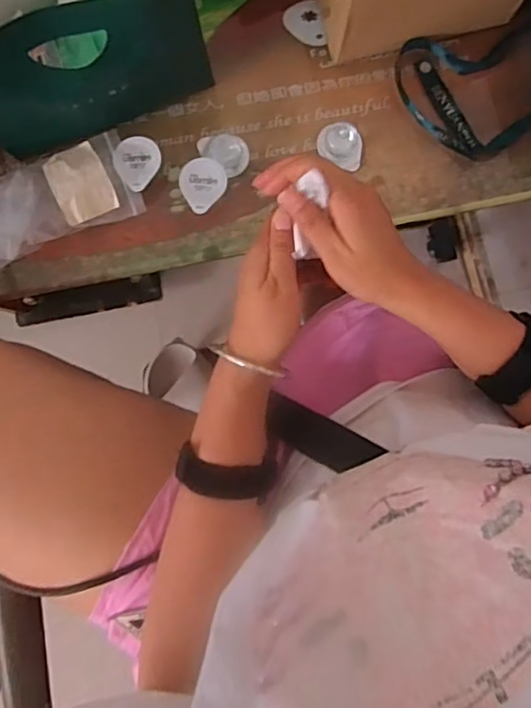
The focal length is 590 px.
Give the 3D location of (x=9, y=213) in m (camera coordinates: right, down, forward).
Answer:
(-0.227, -0.129, 0.514)

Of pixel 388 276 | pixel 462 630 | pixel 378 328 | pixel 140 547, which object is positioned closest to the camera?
pixel 462 630

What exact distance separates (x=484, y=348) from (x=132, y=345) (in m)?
0.904

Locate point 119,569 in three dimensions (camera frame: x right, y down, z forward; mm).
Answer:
(-108, 151, 483)

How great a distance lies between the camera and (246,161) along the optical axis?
0.548 m

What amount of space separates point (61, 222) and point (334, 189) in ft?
0.870

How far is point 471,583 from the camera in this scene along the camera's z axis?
11.15 inches

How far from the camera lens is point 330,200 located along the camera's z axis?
390 mm

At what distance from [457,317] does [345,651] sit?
223 millimetres

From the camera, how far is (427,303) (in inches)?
16.36

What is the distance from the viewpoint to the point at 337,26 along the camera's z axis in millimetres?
488

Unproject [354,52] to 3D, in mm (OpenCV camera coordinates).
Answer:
(86, -291, 517)

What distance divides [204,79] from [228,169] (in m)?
0.101

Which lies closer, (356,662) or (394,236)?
(356,662)

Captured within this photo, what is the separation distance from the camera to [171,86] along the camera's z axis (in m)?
0.526

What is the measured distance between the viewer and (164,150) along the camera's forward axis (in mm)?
551

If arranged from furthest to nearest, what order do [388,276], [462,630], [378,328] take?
1. [378,328]
2. [388,276]
3. [462,630]

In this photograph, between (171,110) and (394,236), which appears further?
(171,110)

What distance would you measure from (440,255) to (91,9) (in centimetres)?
96.8

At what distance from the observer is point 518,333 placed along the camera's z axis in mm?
404

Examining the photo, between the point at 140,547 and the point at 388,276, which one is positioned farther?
the point at 140,547

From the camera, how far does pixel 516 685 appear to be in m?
0.253

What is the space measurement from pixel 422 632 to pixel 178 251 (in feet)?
1.238
